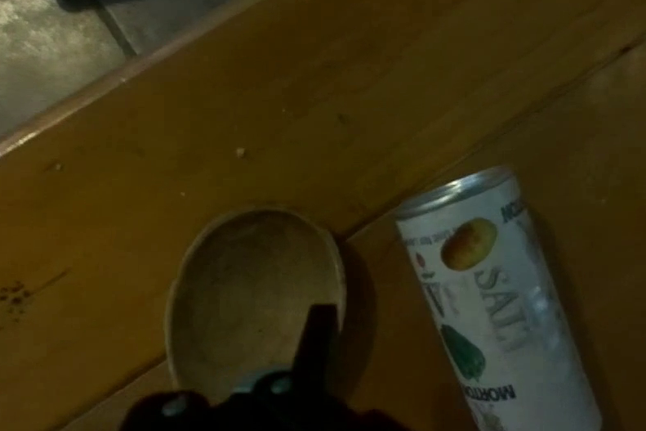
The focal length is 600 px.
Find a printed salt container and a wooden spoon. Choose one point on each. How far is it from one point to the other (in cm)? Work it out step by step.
Printed salt container: at (509, 312), depth ≈ 17.4 cm
Wooden spoon: at (247, 294), depth ≈ 19.1 cm
Difference across the image ≈ 8.0 cm
Depth difference = 19.1 - 17.4 = 1.7 cm
Distance = sqrt(difference across the image^2 + depth difference^2) = sqrt(8.0^2 + 1.7^2) = 8.2 cm
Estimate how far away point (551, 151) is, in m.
0.21
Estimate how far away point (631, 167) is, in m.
0.22
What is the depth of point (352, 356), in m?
0.21
